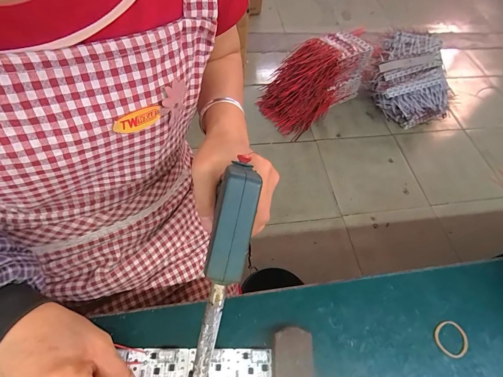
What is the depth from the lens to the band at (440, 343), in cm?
27.0
